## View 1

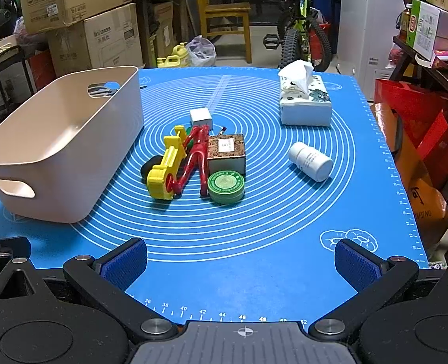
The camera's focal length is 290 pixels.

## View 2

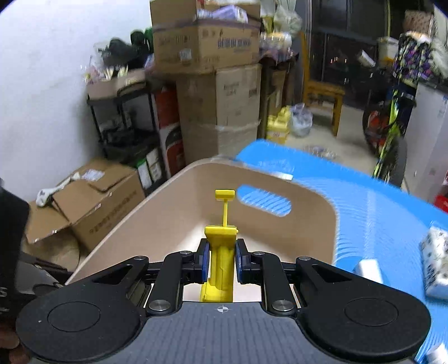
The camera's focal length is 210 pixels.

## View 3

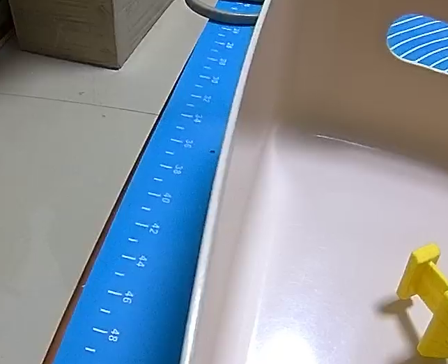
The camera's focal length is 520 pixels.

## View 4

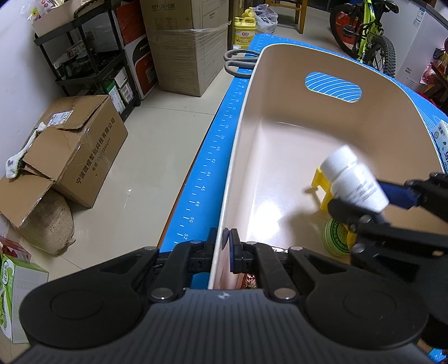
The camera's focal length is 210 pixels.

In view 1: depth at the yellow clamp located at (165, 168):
37.3 cm
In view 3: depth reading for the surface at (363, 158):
29.8 cm
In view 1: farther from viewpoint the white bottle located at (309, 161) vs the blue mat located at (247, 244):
The white bottle
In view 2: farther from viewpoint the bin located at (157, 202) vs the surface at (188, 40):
The surface at (188, 40)
